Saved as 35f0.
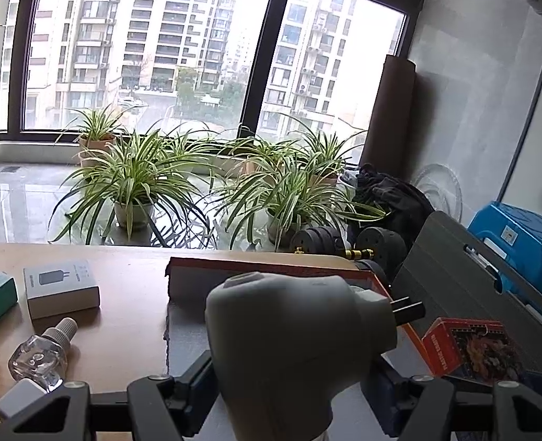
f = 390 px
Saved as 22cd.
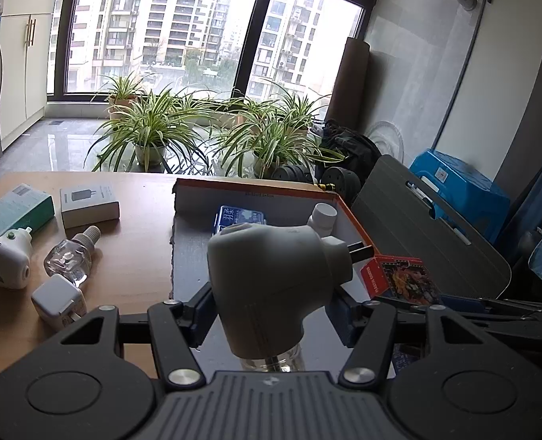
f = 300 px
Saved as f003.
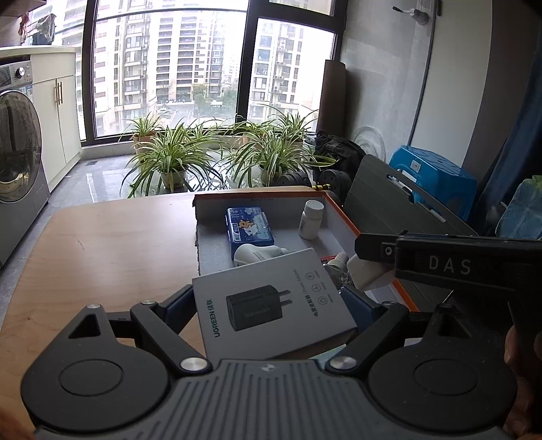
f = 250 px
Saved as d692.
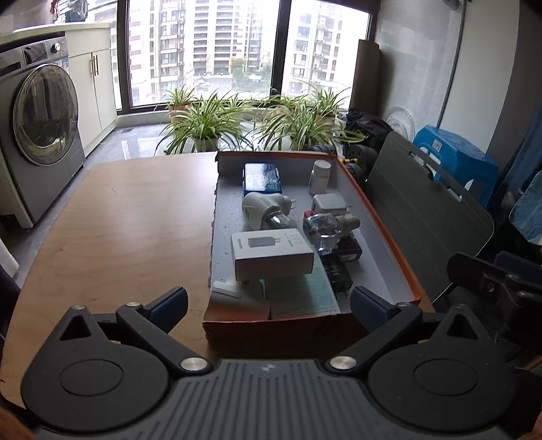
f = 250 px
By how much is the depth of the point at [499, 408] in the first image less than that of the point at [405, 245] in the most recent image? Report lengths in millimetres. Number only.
726
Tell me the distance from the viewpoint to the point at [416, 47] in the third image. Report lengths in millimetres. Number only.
916
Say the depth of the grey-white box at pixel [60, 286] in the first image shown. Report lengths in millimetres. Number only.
335
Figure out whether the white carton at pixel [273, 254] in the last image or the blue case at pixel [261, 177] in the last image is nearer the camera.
white carton
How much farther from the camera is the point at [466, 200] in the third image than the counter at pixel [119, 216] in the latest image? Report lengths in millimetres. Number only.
363
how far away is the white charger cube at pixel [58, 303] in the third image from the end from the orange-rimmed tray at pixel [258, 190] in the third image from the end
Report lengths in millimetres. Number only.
271
